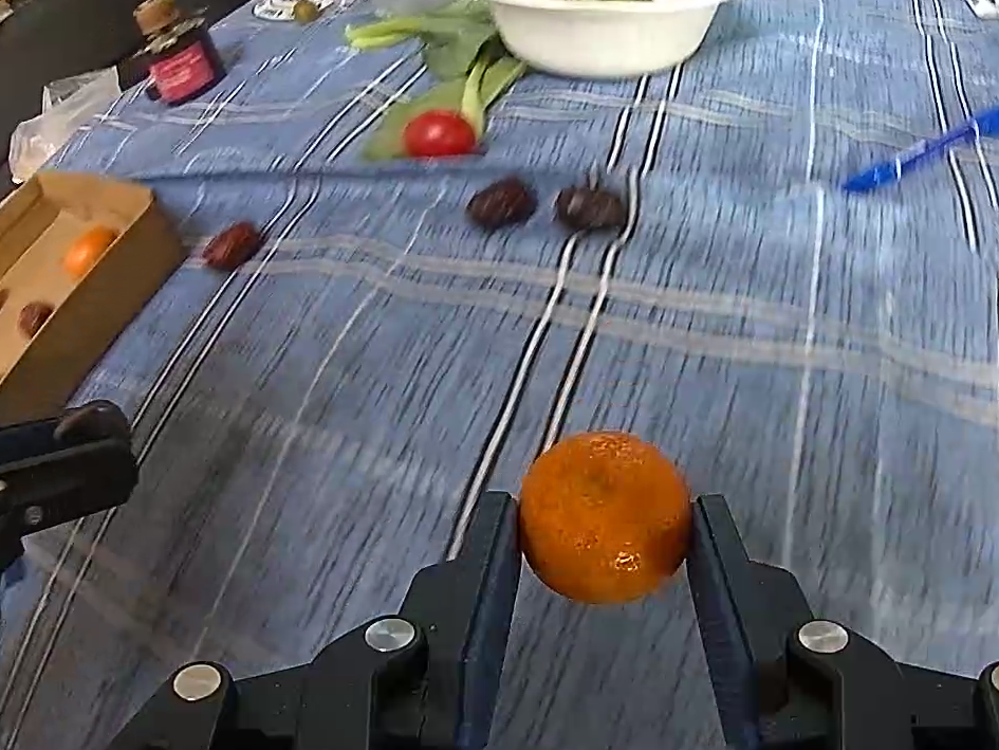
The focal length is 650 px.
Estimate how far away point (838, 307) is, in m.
0.208
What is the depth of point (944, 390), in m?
0.181
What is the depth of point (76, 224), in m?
0.319
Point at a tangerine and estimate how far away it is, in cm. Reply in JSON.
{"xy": [605, 514], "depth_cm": 11.0}
